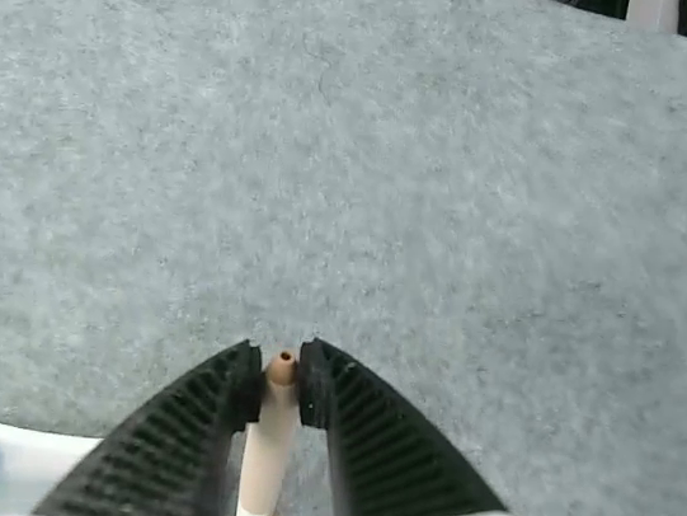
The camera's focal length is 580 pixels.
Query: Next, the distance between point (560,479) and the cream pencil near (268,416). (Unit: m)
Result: Approximately 0.203 m.
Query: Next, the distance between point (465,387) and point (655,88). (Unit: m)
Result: Approximately 0.194 m.
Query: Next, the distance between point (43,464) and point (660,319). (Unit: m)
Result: Approximately 0.313 m.
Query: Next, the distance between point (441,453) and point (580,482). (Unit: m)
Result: Approximately 0.224 m.
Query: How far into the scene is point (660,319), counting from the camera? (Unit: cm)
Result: Roughly 29.9 cm from the viewpoint.
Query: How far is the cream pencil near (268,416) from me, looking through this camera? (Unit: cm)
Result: Approximately 13.4 cm.
